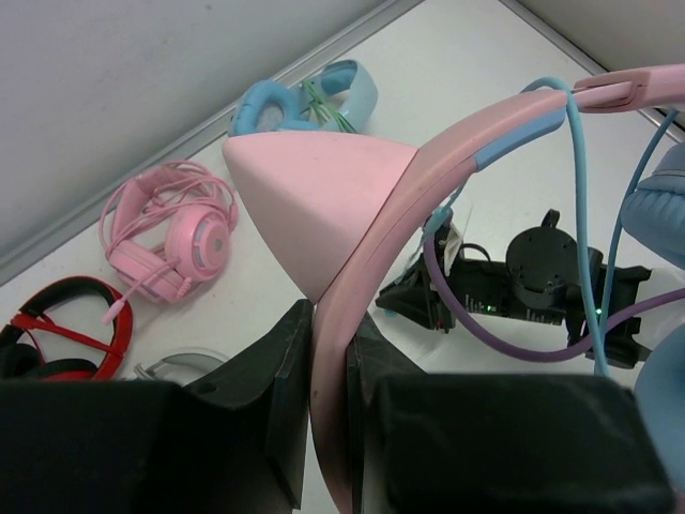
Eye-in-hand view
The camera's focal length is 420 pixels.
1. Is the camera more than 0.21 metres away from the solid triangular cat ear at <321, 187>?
no
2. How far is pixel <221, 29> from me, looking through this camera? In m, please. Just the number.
0.610
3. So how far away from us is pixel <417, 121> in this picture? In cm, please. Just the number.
65.3
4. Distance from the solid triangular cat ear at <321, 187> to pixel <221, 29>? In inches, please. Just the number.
24.2
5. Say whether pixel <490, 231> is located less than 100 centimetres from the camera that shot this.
yes
